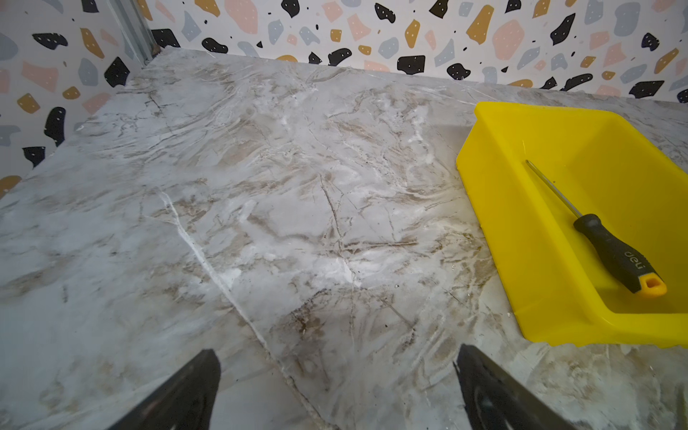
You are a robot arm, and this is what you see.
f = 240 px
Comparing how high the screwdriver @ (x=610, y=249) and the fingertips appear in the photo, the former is higher.
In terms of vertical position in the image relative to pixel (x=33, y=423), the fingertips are further up.
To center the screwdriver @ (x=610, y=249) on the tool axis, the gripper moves 27.8 cm to the right and 4.4 cm down.
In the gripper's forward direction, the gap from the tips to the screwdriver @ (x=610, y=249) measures 14.4 cm.
